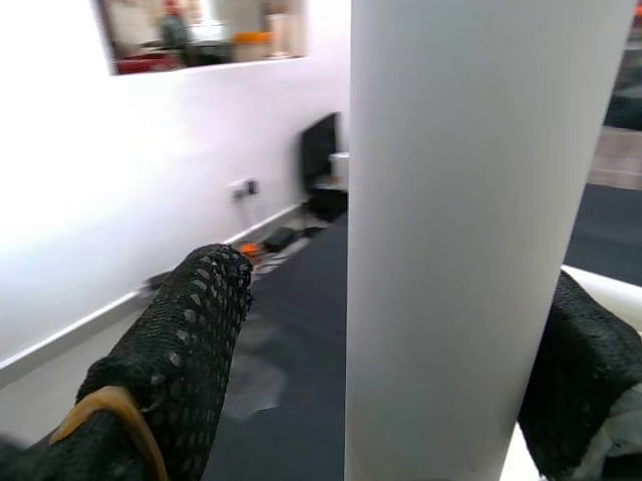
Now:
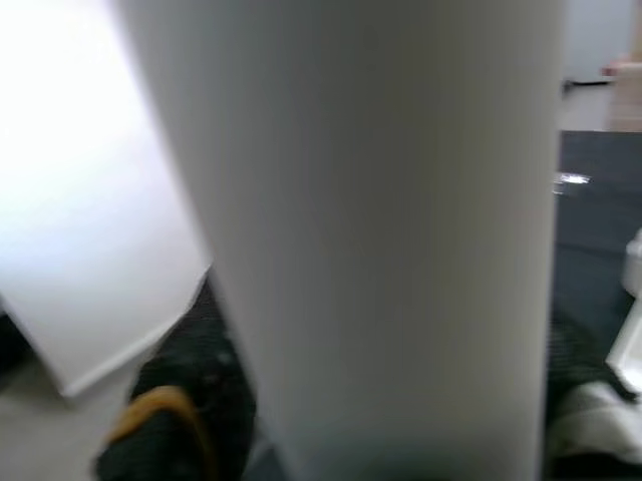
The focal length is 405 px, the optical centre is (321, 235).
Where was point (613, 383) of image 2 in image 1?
on the gripper
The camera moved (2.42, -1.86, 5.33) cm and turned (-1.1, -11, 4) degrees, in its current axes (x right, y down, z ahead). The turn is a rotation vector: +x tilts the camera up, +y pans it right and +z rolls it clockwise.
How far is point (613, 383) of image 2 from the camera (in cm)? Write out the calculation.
Same point in image 1: it moves with the camera, so can't triangulate
Estimated depth ≈ 6.4 cm
